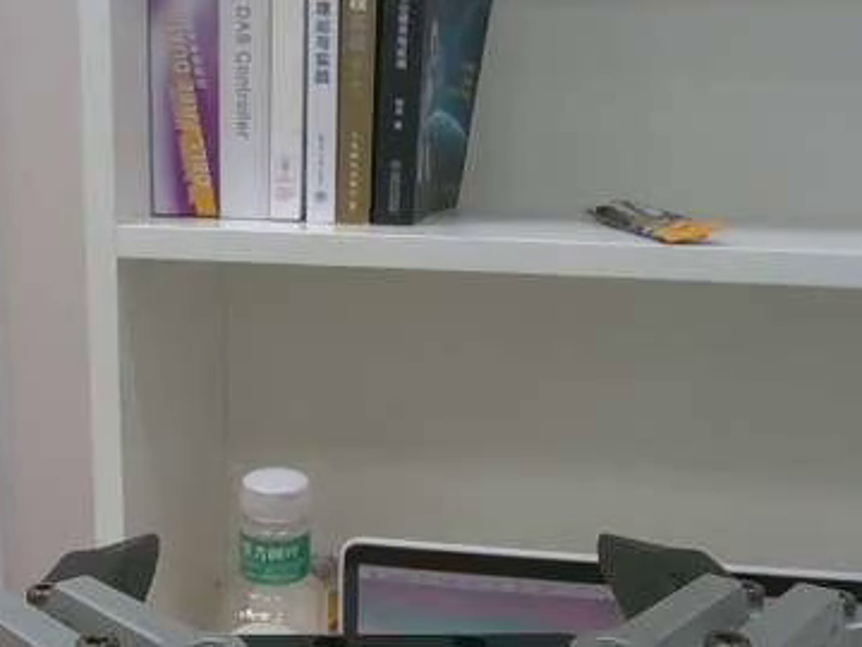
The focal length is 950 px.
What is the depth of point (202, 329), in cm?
69.6
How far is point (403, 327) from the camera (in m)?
0.75
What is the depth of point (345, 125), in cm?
54.2
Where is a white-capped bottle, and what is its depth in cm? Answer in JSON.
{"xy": [276, 600], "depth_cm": 53.2}
